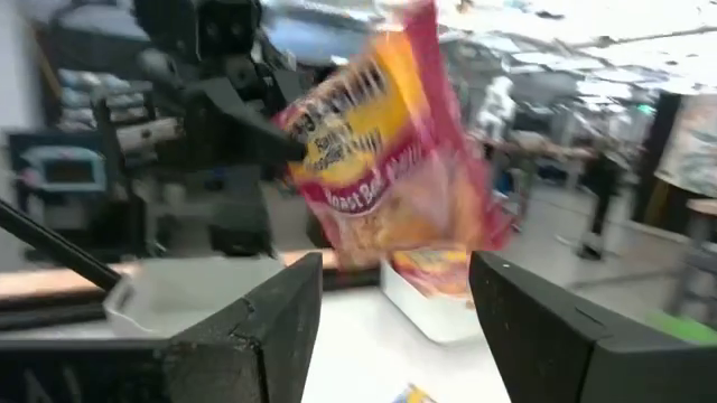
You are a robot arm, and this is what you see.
From the fingertips, the distance to the packet located at (x=389, y=178) comes to 9 cm.
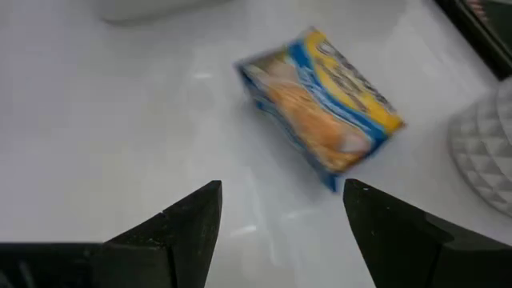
From the fingertips, the distance to the crinkled packet comes to 13 cm.
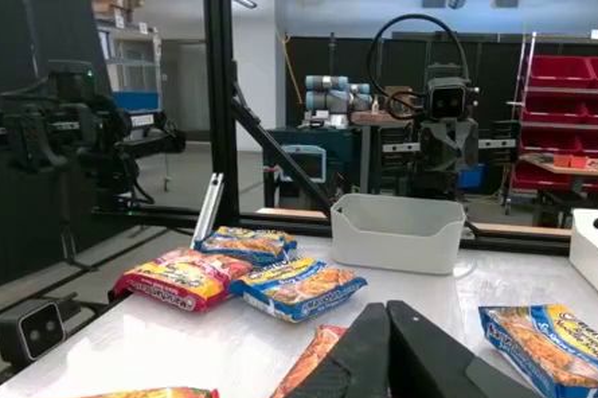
From the fingertips, the distance to the dark red Maruchan packet located at (x=187, y=276) comes to 44 cm.
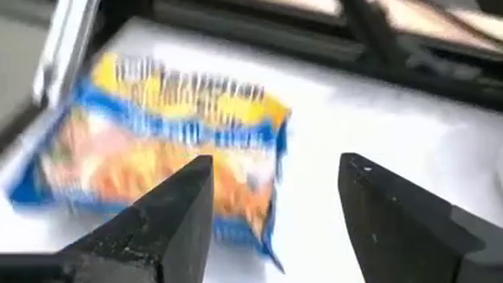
From the fingertips, the distance to the crinkled packet located at (x=154, y=115) comes to 13 cm.
